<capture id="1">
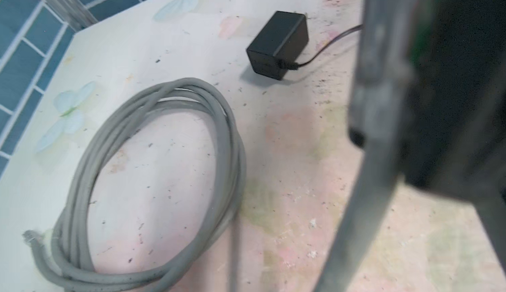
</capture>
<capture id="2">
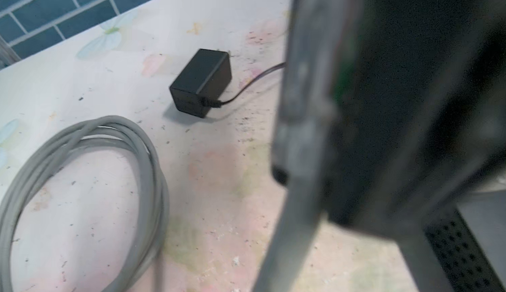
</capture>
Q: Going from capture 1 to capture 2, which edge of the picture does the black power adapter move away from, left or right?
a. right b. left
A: a
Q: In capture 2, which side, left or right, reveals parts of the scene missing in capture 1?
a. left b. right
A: b
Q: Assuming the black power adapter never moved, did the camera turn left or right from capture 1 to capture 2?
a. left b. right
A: b
